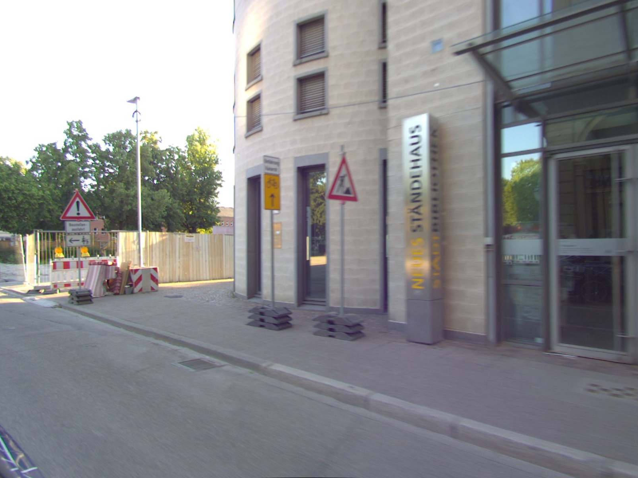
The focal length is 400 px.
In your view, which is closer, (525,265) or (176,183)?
(525,265)

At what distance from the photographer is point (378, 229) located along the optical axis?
809 centimetres

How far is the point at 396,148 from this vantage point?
21.9 ft

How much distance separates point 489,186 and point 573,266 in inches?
58.0

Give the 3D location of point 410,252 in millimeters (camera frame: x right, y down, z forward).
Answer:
(1355, 198, 5950)

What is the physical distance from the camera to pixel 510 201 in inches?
226

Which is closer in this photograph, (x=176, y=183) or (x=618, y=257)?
(x=618, y=257)

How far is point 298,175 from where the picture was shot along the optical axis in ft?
29.1

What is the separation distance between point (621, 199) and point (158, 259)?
14.9 metres

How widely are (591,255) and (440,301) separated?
1973mm

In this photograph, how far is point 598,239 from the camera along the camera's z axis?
16.6 feet

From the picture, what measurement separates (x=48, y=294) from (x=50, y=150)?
156ft

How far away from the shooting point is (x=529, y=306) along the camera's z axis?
5.72 m

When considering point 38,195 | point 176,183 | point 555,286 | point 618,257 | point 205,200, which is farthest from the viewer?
point 205,200

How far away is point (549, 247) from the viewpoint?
542 cm

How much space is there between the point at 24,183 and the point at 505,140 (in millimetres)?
45640

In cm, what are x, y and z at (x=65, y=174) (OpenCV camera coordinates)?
(-2661, -659, 4133)

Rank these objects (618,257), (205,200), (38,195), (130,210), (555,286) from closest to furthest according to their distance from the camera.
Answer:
(618,257), (555,286), (38,195), (130,210), (205,200)

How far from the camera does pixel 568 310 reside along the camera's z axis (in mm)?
5319

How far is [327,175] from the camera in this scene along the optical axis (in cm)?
1001

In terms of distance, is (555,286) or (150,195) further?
(150,195)

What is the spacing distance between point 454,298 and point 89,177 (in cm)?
4691

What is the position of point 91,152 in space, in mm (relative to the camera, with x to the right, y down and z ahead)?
(-25995, -9570, 44966)
